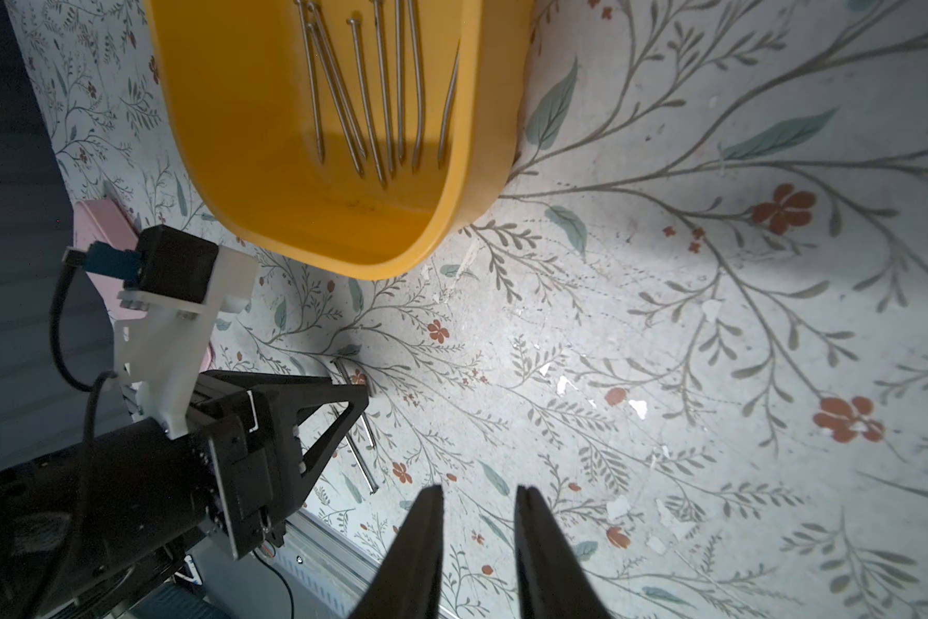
How far apart sideways are the gripper tips and the nail @ [353, 22], and in what direction? A rough figure will do.
=> 7cm left
